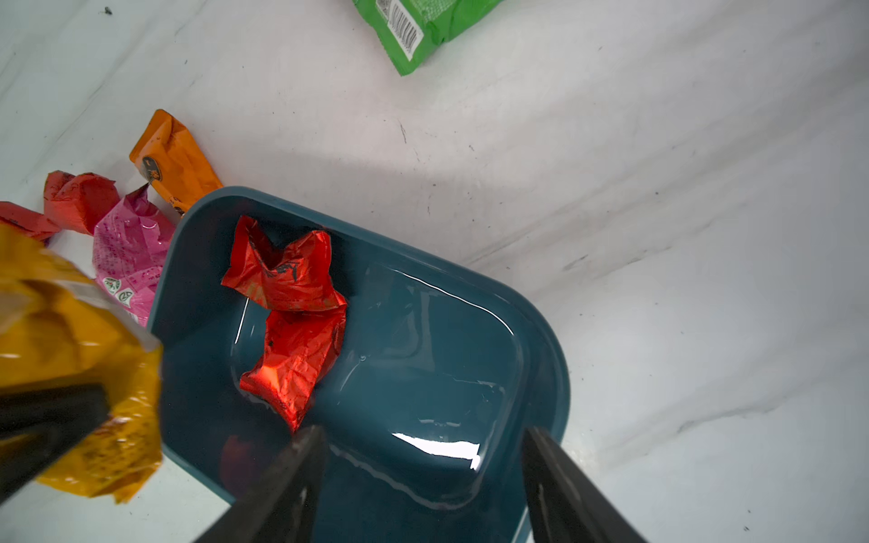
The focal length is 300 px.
<question>A vertical partition drawn in the image halfway between the green snack packet at (414,25) and the red sachet at (83,197) splits the picture in two. Which part holds the green snack packet at (414,25): left or right?
Options: right | left</question>
<answer>right</answer>
<question>If the photo were rotated 180 degrees, would the green snack packet at (414,25) be to the right or left of the red sachet at (83,197)?
Options: left | right</question>
<answer>left</answer>
<question>With y measured downward from the top of the image, whose center has the lower y number, the green snack packet at (414,25) or the red sachet at (83,197)?
Options: the red sachet | the green snack packet</question>
<answer>the green snack packet</answer>
